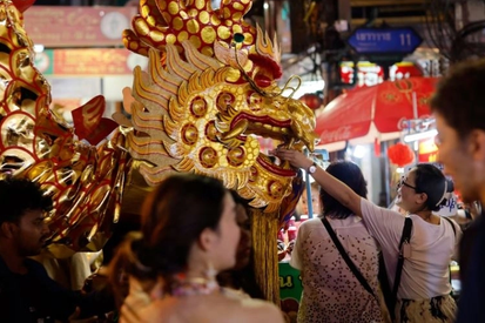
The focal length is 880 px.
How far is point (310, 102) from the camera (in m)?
15.62
